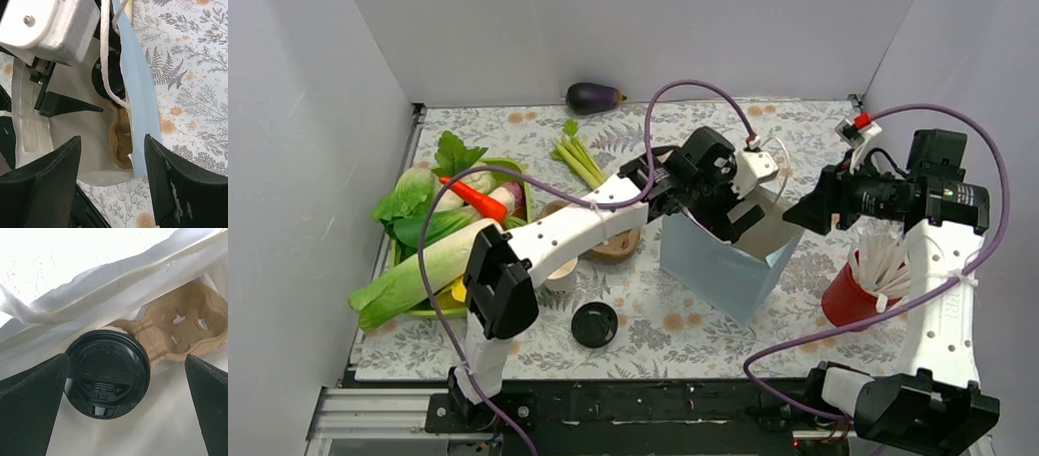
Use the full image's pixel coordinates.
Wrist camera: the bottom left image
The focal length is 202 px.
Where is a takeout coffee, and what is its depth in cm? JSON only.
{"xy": [107, 371], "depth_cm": 18.6}
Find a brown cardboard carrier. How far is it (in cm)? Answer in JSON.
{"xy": [189, 325], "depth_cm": 29.6}
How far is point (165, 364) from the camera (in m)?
0.299
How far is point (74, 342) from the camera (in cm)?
18.7
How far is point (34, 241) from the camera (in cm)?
31.6
